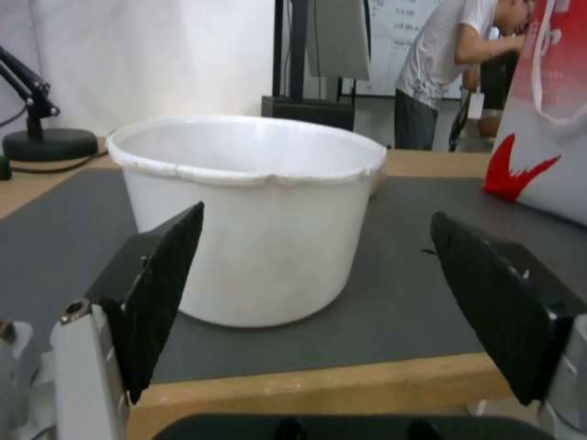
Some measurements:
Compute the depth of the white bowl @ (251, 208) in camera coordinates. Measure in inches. 6.7 in.
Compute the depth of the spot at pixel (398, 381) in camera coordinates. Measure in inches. 7.6 in.
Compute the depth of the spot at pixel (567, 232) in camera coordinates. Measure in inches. 16.0 in.
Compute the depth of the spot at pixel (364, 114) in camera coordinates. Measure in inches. 122.6 in.
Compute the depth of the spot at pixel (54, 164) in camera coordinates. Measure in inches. 19.7 in.
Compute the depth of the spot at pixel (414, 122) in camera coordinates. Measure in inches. 74.4 in.
